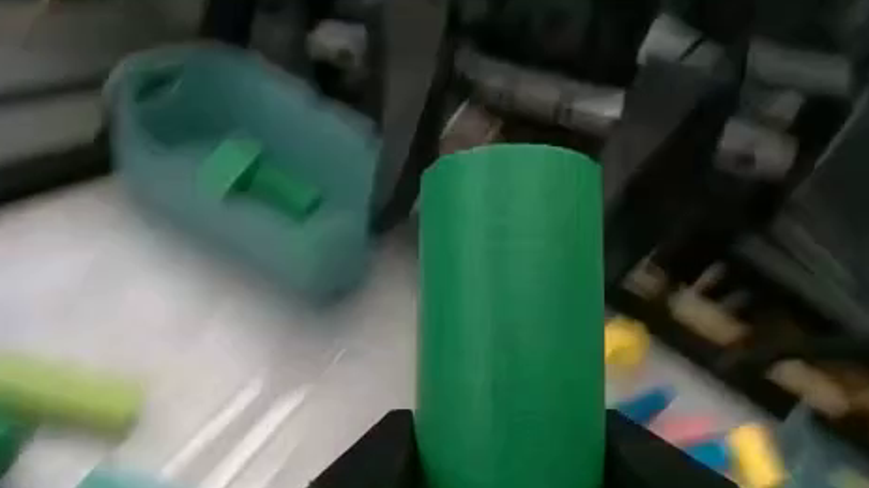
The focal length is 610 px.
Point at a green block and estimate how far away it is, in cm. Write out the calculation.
Location: (42, 389)
Opposite edges: (40, 421), (52, 360)
Apparent size = sqrt((52 - 40)**2 + (421 - 360)**2) = 62 px
Physical size ~ 2.8 cm
Depth = focal length * physical size / apparent size = 610 * 2.8 / 62 = 27.5 cm
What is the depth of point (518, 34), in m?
0.203
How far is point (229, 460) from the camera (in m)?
0.310
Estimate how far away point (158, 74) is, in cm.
42.7
